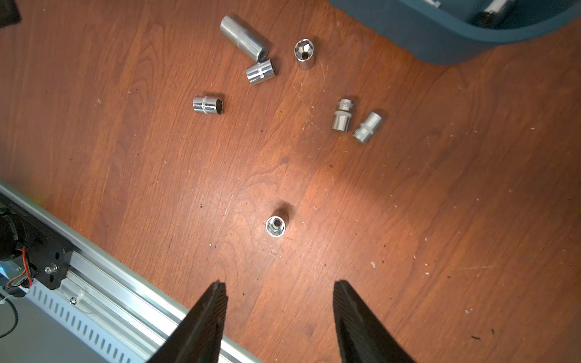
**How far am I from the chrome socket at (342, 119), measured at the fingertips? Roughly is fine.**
139 millimetres.

